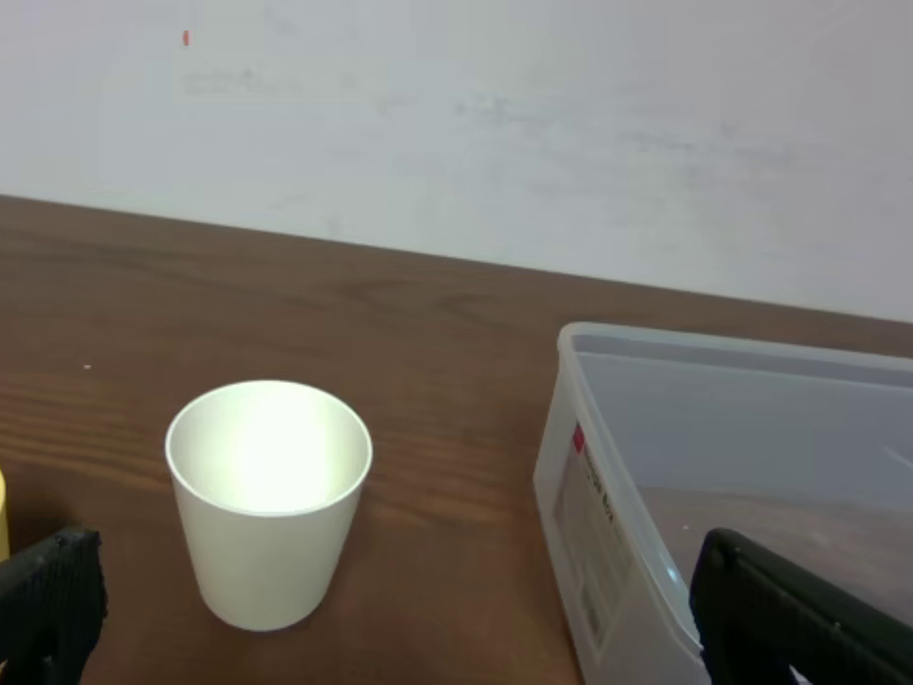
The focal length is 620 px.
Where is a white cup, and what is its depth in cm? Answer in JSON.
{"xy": [269, 448], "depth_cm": 27.4}
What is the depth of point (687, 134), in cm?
52.7
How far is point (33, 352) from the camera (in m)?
0.393
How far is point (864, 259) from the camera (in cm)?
58.0
